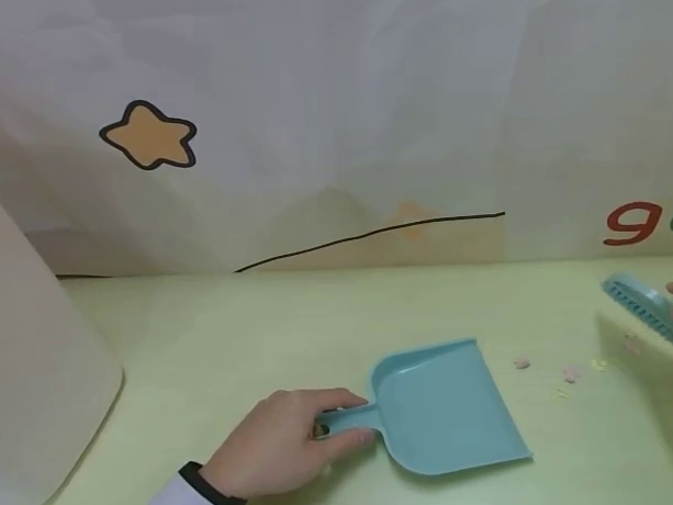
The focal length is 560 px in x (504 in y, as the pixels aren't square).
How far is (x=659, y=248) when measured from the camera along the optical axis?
2.056ft

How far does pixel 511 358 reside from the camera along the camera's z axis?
569 mm

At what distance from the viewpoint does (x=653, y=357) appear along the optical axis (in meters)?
0.535

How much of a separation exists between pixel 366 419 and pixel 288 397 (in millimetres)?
82

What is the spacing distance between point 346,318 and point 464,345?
140 millimetres

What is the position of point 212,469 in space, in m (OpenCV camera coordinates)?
(-0.094, 0.186, 0.450)

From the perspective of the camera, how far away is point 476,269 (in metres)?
0.663

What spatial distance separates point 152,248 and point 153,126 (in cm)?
21.0

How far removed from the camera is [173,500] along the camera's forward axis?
0.429 meters

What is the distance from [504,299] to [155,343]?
1.329ft

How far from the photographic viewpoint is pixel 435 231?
630mm

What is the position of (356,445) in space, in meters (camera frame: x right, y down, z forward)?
(0.019, 0.186, 0.492)

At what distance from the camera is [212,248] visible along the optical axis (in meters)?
0.688

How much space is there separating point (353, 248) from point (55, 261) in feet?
1.168

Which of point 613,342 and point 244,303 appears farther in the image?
point 244,303

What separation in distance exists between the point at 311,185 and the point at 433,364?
0.791 ft

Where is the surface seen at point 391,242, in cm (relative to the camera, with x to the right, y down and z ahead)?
(6.5, -1.3, 65.3)

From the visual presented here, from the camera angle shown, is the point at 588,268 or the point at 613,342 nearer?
the point at 613,342

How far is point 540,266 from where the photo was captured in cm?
64.3

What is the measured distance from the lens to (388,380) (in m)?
0.549
